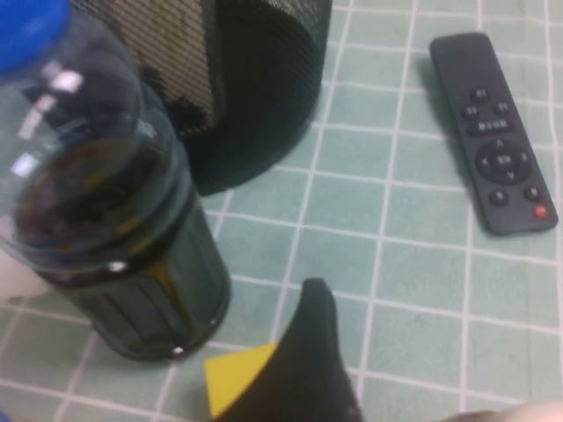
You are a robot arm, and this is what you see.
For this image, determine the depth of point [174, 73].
approximately 279 millimeters
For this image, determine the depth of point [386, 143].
approximately 360 millimeters
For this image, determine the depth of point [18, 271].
approximately 322 millimeters
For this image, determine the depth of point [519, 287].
approximately 297 millimeters
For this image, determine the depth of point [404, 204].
approximately 333 millimeters
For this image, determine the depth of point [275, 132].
approximately 342 millimeters
